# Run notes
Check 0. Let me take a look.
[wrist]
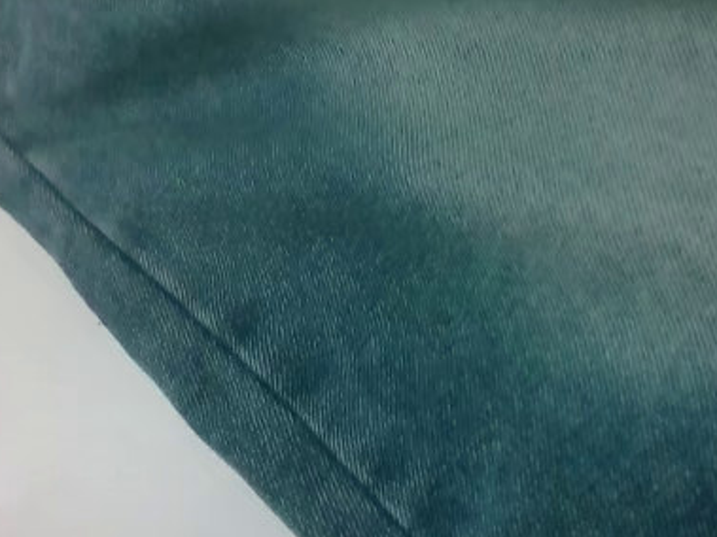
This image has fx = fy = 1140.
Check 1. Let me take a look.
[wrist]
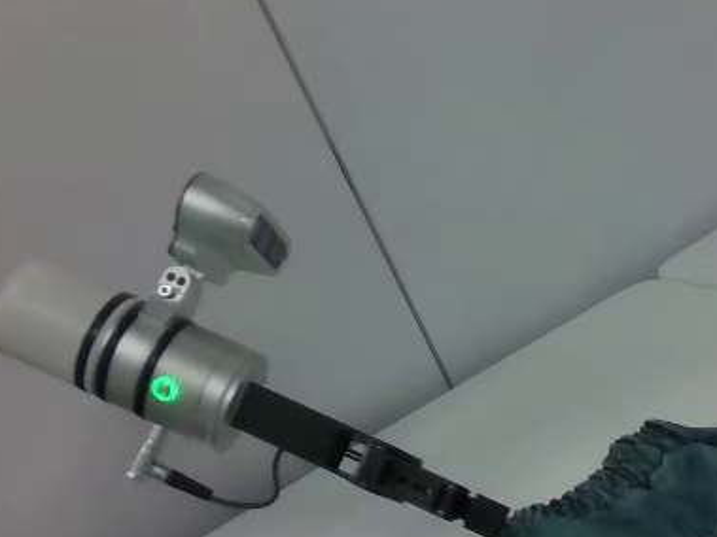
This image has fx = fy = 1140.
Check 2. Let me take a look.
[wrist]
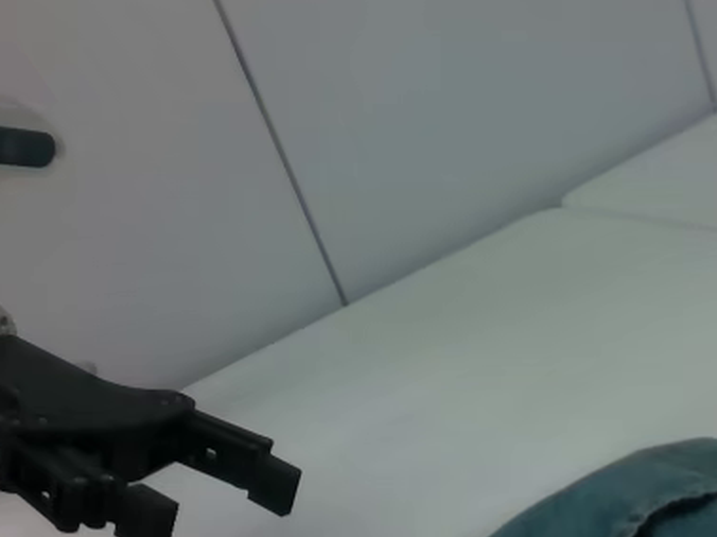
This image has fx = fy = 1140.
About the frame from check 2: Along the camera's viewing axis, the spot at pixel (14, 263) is 33.4 in out.
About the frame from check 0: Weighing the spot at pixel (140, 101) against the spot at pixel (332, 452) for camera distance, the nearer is the spot at pixel (332, 452).
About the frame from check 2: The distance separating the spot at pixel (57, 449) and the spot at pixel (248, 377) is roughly 16.9 in.
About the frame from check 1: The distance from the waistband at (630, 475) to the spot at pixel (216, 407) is 9.7 in.
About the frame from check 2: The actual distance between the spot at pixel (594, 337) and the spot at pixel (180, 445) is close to 11.8 in.
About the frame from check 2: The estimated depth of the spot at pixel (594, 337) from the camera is 26.9 in.
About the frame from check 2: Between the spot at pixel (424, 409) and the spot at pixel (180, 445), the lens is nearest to the spot at pixel (180, 445).
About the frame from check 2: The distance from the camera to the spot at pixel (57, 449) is 17.3 in.
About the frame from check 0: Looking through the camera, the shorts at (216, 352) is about 10.3 in away.
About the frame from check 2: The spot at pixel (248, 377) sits 34.2 in from the camera.
